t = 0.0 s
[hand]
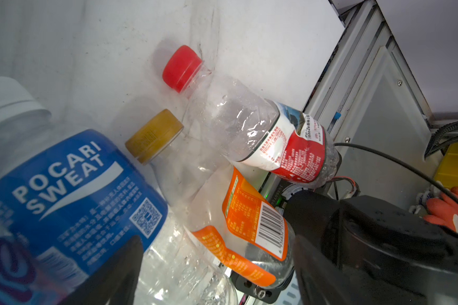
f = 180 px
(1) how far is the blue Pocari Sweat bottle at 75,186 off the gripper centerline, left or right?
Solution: Left by 6.9 cm
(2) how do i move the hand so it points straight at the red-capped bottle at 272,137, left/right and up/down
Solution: Right by 4.3 cm, then up by 3.0 cm
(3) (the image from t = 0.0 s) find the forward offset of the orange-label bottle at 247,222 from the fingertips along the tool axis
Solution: About 3.4 cm
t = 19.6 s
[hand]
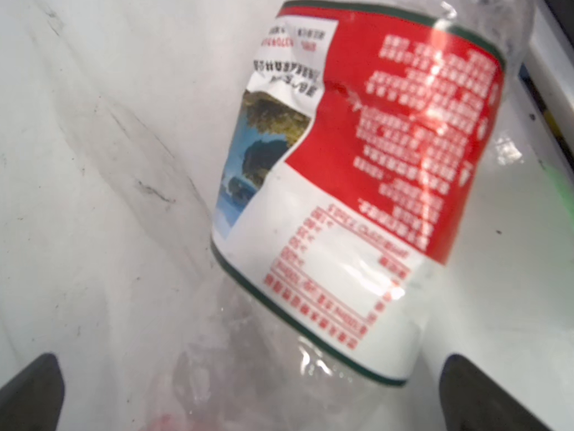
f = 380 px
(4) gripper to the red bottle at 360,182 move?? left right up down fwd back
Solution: Right by 2.2 cm, then up by 5.0 cm, then forward by 0.5 cm
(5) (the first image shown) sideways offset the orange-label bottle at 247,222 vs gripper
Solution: Right by 2.2 cm
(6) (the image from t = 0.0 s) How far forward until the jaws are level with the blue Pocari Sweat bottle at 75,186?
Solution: About 0.8 cm
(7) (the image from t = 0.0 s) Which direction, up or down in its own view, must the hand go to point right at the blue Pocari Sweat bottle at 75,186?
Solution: Up
